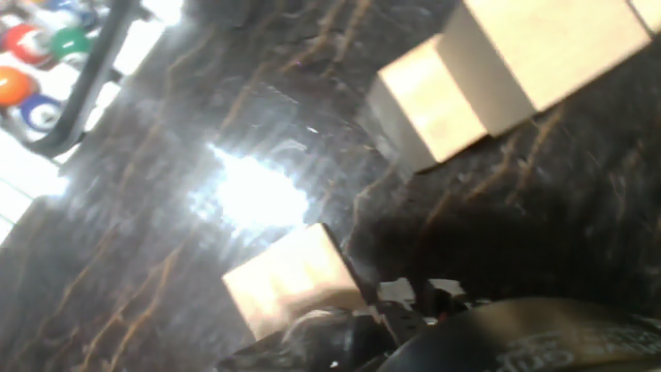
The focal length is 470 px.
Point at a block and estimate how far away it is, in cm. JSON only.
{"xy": [294, 280], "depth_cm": 24.3}
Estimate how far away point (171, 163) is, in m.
0.300
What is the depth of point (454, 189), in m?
0.312
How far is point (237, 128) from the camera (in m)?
0.304
